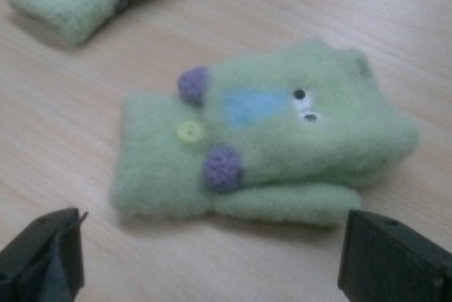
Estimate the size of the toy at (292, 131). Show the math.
True size: about 10.7 cm
Edge pixels: (123, 123), (416, 137)
Apparent size = sqrt((416 - 123)^2 + (137 - 123)^2) = 293 px
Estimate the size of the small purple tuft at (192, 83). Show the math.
True size: about 1.5 cm
Edge pixels: (192, 69), (192, 103)
Apparent size = 103 - 69 = 34 px
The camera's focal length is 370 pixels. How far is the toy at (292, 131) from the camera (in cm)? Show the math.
Depth = focal length * true size / apparent size = 370 * 10.7 / 293 = 13.5 cm
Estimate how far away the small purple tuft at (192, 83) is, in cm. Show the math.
Depth = focal length * true size / apparent size = 370 * 1.5 / 34 = 16.3 cm
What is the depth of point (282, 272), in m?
0.133
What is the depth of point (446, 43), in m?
0.186
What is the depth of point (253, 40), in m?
0.195
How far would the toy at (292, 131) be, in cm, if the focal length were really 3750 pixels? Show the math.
Depth = focal length * true size / apparent size = 3750 * 10.7 / 293 = 136.9 cm
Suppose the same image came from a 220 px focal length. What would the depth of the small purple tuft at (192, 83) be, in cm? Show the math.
Depth = focal length * true size / apparent size = 220 * 1.5 / 34 = 9.7 cm
